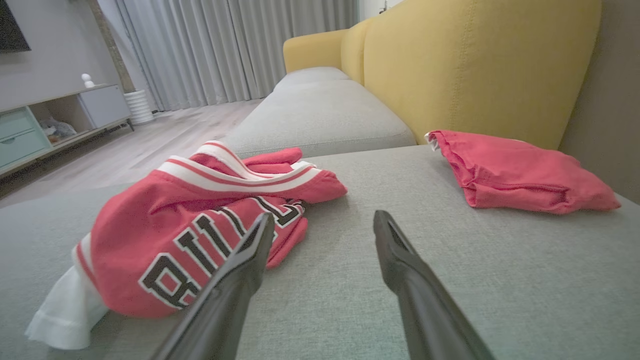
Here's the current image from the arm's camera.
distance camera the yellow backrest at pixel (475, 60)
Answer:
About 49.1 centimeters.
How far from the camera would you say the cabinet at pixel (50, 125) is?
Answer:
About 199.0 centimeters.
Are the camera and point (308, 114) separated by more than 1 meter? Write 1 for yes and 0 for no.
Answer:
0
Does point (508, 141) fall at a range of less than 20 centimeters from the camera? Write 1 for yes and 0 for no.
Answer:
0
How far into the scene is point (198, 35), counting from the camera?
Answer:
About 315.4 centimeters.
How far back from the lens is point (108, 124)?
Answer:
About 233.9 centimeters.
